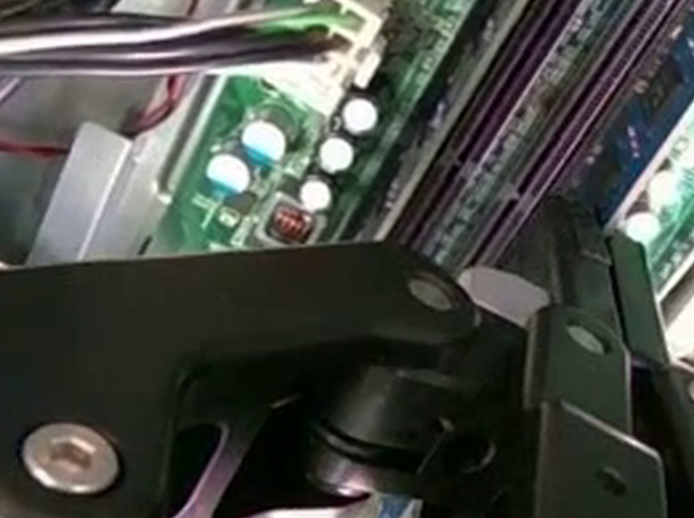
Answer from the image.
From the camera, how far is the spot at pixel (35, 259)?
9.0 in
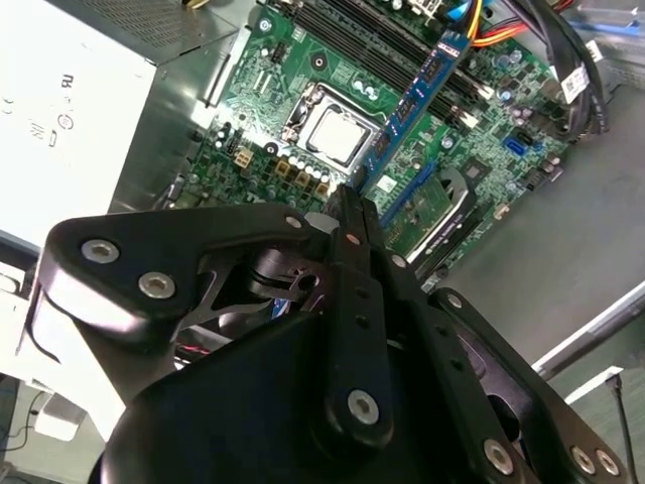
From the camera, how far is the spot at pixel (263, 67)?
11.1 in
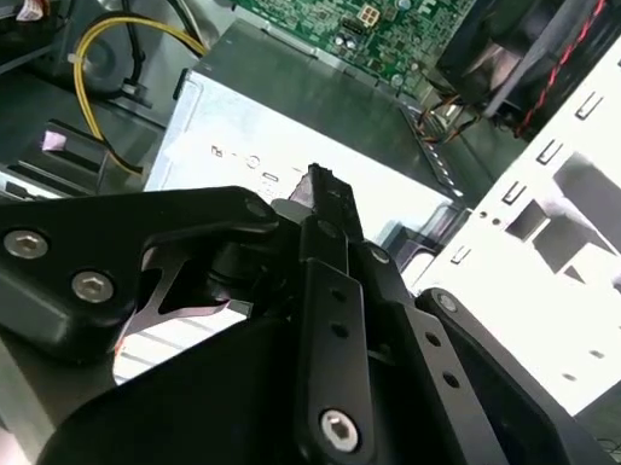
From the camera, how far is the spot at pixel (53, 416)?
2.5 in
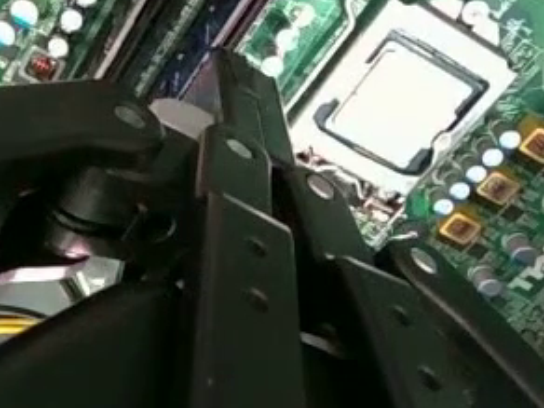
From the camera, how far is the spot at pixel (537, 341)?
11.4 in
